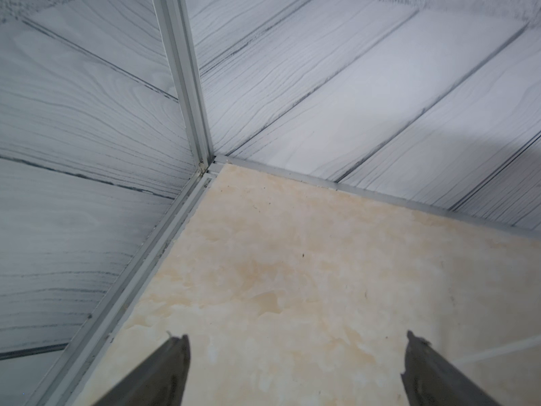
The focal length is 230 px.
I'd like to know the distance between the surface at x=506, y=357 and the surface at x=147, y=332. Tell me briefly. The distance is about 42.4 cm.
Which of the surface at x=294, y=92 or the surface at x=138, y=365 is the shorter distance from the camera? Tell me briefly. Looks like the surface at x=138, y=365.
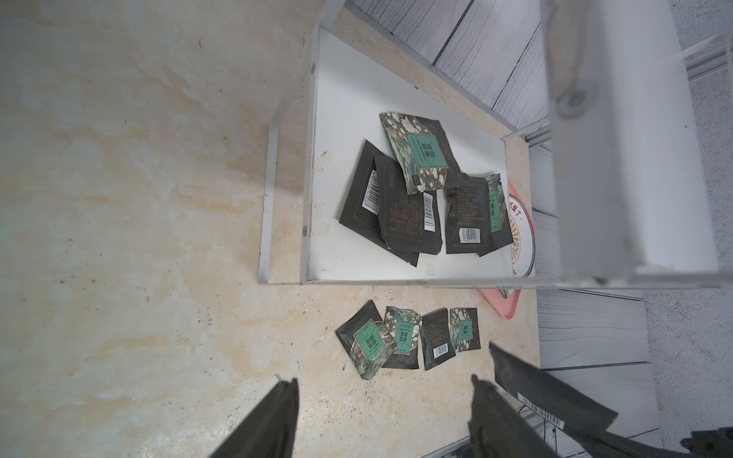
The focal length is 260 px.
I'd like to know the distance between the surface at x=494, y=152 and the surface at x=237, y=164. Tell me briefly. The distance is about 33.9 cm.
Which of the surface at x=396, y=352 or the surface at x=237, y=164 is the shorter distance from the camera? Tell me briefly. Looks like the surface at x=237, y=164.
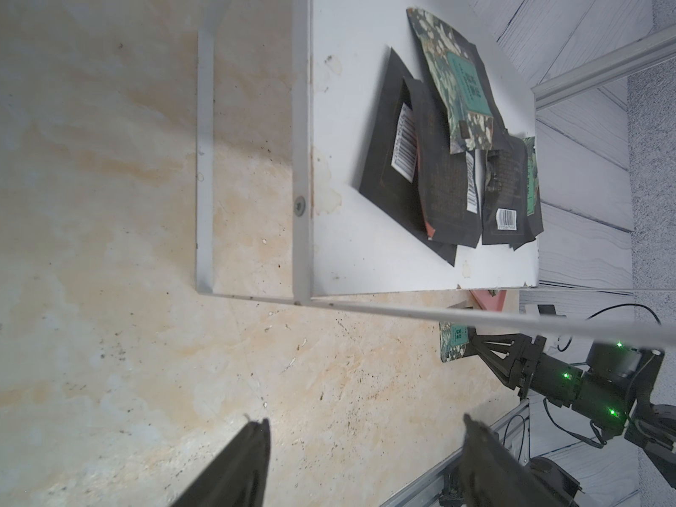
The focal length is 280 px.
I'd like to know the distance between the surface at x=310, y=244 and the surface at x=144, y=233. Tell me briefly. The distance is about 16.4 cm.
Which of the surface at x=673, y=482 or the surface at x=310, y=244 is the shorter distance from the camera? Tell me briefly. Looks like the surface at x=310, y=244.
